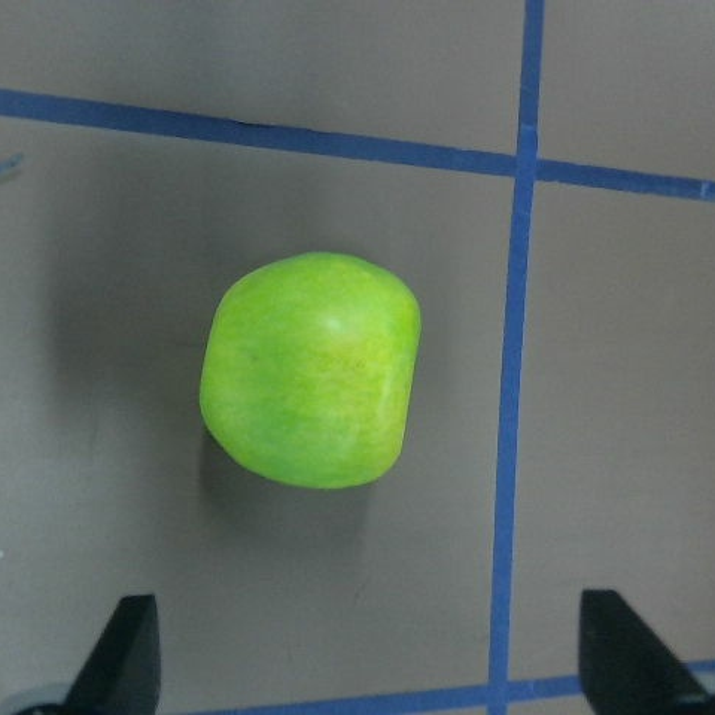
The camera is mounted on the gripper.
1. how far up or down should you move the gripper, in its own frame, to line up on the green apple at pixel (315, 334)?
Go 5.9 cm up.
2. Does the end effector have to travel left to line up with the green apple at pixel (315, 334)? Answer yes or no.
Yes.
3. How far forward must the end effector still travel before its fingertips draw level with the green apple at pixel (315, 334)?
5.8 cm in the pointing direction.
